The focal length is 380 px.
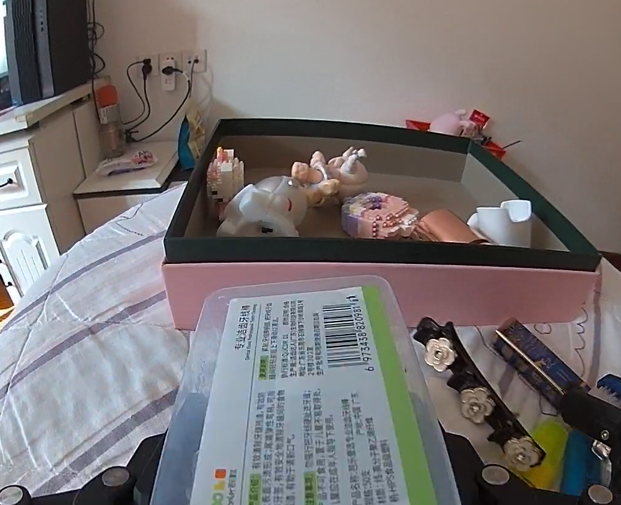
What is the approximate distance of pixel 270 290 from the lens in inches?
4.66

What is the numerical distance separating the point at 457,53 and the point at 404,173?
44.61 inches

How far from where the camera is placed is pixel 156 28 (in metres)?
1.086

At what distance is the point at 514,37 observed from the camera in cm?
116.7

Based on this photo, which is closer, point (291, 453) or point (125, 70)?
point (291, 453)

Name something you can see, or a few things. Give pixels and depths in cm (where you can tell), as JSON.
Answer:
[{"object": "pink box", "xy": [475, 294], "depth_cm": 21.0}, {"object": "clear plastic box", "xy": [304, 434]}]

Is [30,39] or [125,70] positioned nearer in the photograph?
[30,39]

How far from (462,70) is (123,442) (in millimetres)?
1511

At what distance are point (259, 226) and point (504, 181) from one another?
0.247 m

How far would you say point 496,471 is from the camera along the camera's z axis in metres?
0.069

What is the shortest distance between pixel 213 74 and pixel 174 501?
1.370 meters

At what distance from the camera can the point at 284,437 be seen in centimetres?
7.2

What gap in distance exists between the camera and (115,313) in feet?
0.678

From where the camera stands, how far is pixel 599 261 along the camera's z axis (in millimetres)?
210

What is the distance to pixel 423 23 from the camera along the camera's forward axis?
3.784 feet

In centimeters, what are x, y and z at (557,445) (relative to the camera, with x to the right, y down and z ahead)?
(12.4, 9.0, 14.1)

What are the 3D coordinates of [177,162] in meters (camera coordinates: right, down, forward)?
(-0.431, -0.303, 1.179)
